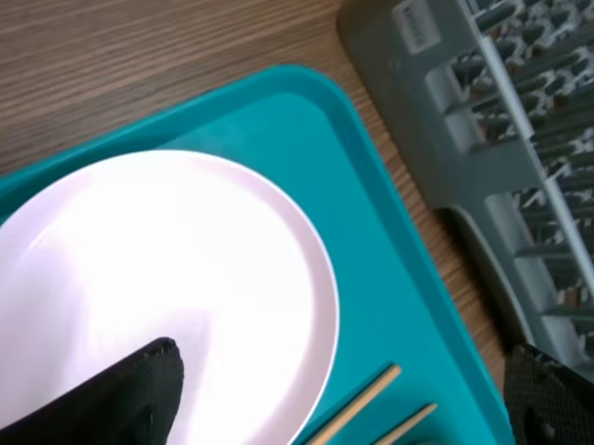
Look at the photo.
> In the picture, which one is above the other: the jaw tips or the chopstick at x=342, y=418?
the jaw tips
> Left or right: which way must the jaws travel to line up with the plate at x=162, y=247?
left
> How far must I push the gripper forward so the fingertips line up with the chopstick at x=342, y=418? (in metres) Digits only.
0.122
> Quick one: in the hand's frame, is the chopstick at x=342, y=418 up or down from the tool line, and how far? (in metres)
0.176 down
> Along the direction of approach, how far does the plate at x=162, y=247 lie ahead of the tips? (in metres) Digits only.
0.133
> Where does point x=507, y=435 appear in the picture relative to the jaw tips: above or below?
below
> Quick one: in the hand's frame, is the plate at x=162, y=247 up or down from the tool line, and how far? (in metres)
0.051 down
